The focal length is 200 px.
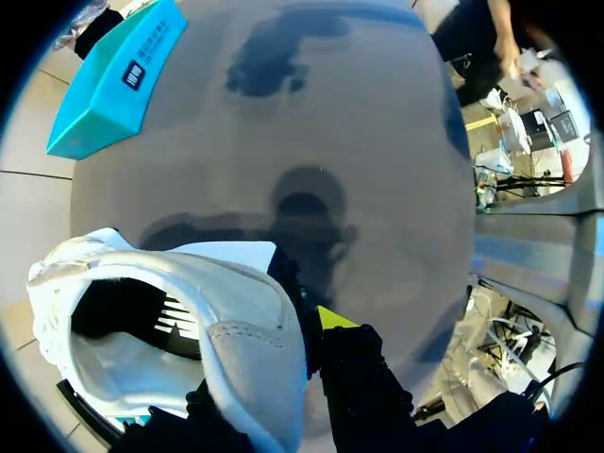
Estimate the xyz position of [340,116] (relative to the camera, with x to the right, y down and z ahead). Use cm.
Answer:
(6.0, -17.1, 25.9)

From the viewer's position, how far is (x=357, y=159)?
0.866ft

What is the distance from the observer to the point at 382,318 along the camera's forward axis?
0.920 feet

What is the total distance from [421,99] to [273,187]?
0.316m

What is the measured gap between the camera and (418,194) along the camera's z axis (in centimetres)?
26.8

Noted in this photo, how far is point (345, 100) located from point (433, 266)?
11.96 inches

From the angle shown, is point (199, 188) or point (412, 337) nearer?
point (199, 188)

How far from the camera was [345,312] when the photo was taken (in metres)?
0.278

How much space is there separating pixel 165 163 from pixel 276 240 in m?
0.226

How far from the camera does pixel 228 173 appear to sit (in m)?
0.264

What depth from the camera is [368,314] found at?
27.9 centimetres

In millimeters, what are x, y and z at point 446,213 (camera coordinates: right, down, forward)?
(248, -29, 270)

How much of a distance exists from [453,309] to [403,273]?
16.4cm

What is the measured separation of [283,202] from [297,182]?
33mm

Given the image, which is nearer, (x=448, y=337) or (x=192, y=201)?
(x=192, y=201)

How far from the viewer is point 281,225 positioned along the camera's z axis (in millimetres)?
269

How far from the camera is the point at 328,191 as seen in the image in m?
0.267

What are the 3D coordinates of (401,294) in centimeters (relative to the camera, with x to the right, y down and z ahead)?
(16.2, 10.2, 27.8)

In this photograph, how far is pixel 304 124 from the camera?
0.260m

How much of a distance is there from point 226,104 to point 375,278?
35.7cm
